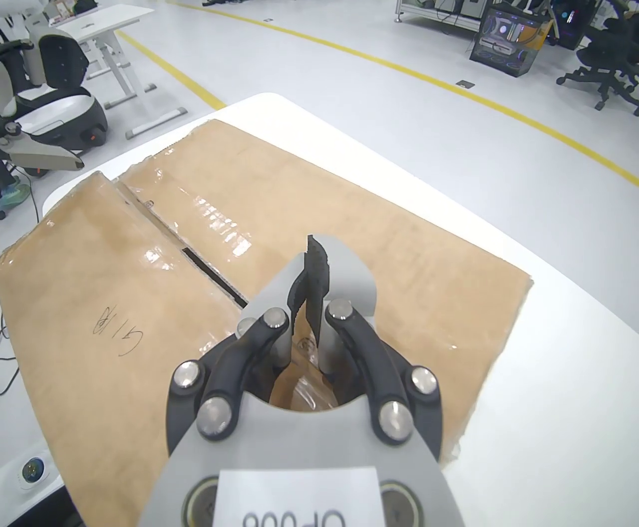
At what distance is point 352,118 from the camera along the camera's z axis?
62.43 inches

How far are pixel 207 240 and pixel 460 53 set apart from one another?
10.062 feet

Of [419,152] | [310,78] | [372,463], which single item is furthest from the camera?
[310,78]

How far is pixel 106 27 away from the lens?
3.981 feet

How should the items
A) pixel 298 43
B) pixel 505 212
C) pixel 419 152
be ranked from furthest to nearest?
pixel 298 43
pixel 419 152
pixel 505 212

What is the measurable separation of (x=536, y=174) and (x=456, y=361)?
1722mm

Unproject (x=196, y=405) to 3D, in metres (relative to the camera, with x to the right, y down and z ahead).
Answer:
(-0.030, 0.039, 0.062)

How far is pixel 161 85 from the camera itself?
2.04 metres

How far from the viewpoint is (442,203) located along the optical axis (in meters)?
0.37

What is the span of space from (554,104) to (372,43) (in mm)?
1708

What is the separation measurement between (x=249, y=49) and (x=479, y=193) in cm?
262.3

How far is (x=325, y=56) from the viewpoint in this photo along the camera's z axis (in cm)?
212.7

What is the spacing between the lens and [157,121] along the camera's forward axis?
169.4 centimetres

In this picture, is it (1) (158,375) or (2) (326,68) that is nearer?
(1) (158,375)

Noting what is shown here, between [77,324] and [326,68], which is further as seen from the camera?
[326,68]

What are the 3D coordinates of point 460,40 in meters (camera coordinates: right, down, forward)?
(1.556, -2.231, 2.227)

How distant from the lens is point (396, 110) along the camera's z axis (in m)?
1.61

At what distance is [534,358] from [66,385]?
41.1 cm

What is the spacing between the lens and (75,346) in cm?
13.0

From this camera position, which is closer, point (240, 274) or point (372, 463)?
point (372, 463)

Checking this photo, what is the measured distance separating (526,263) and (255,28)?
378.7 cm

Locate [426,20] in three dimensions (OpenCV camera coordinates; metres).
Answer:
(1.397, -2.819, 2.581)

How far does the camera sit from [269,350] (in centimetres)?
7.9
